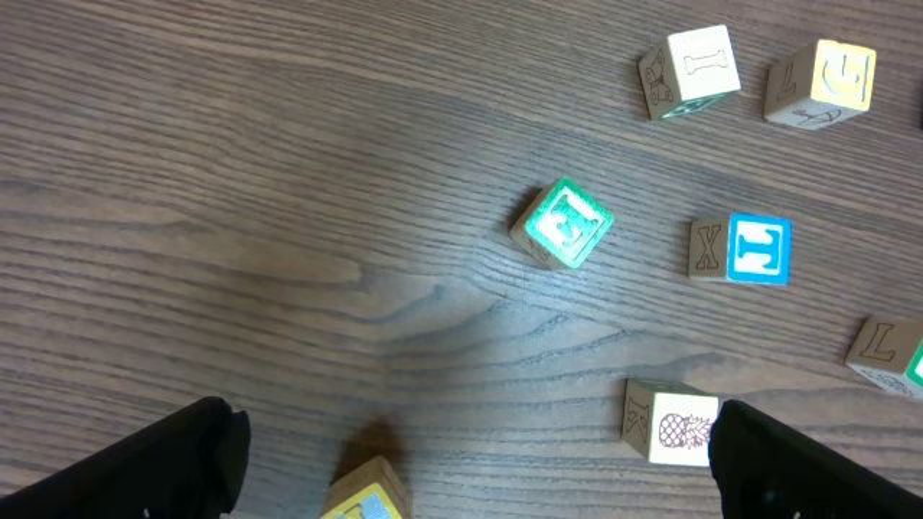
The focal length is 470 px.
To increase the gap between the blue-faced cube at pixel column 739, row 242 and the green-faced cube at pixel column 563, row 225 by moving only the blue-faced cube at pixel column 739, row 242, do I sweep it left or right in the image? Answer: right
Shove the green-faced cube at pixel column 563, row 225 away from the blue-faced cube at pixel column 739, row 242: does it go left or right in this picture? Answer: left
